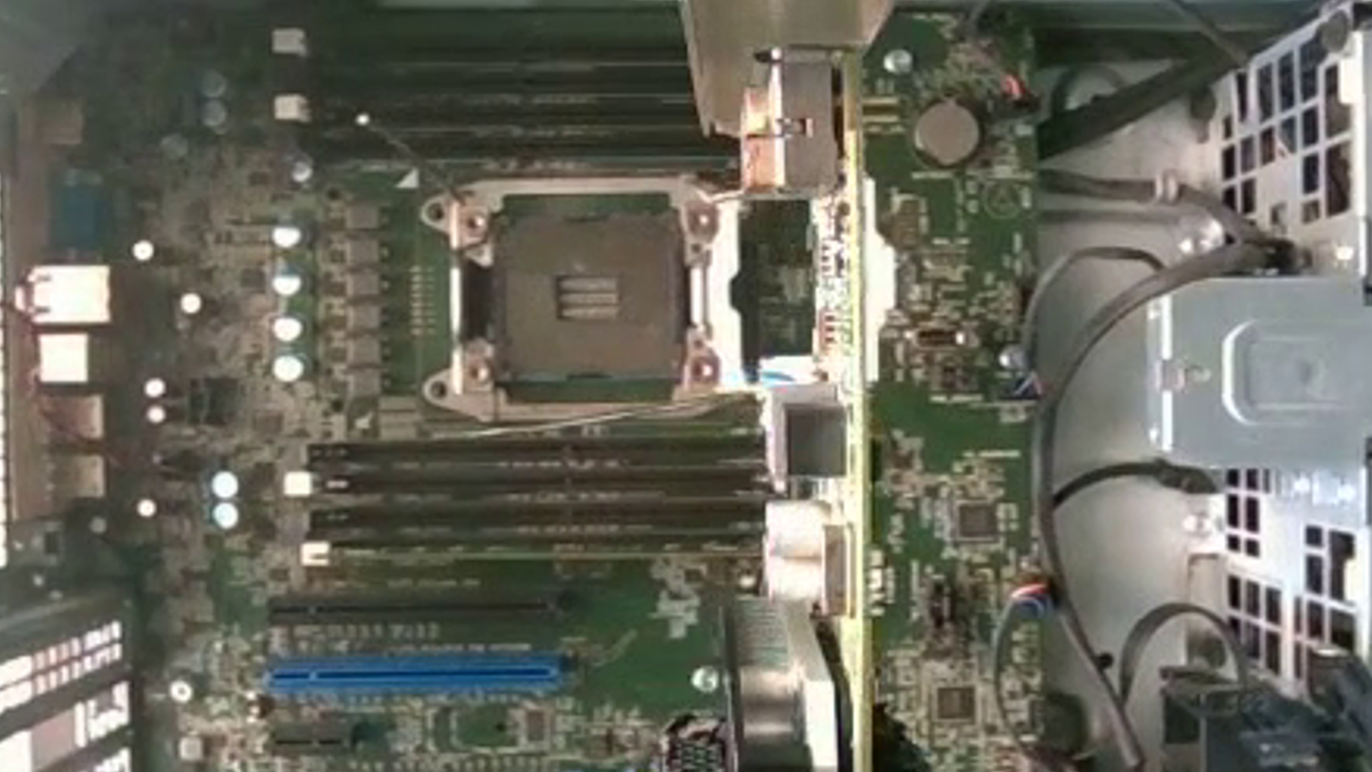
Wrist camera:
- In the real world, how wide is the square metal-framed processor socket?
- Roughly 8.8cm.
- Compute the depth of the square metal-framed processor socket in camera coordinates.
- Roughly 38.7cm.
